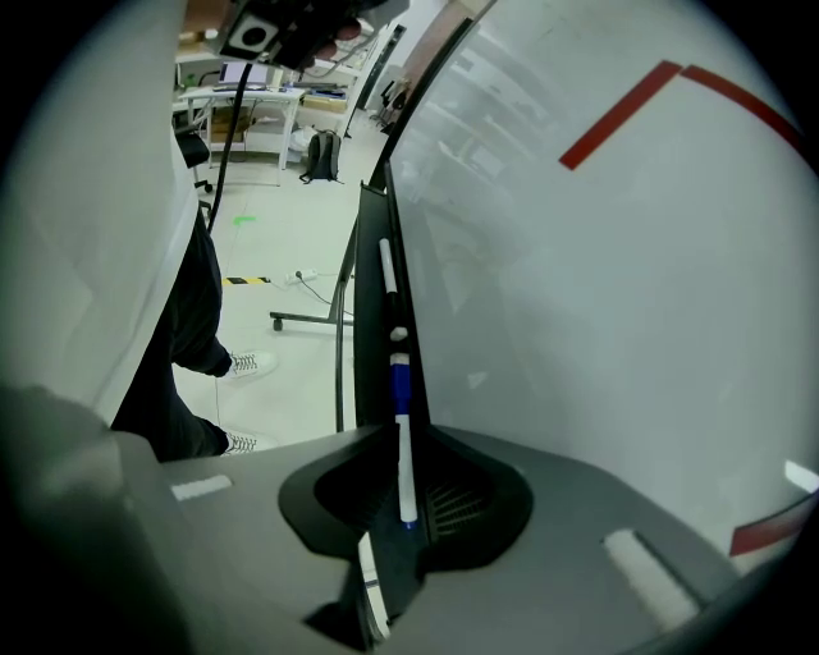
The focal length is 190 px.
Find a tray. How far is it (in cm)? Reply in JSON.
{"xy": [373, 372], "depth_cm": 13.5}
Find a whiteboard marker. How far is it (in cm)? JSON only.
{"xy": [406, 457], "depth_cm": 10.7}
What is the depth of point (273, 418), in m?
0.639
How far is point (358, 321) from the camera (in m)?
0.140
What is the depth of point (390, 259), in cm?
17.7
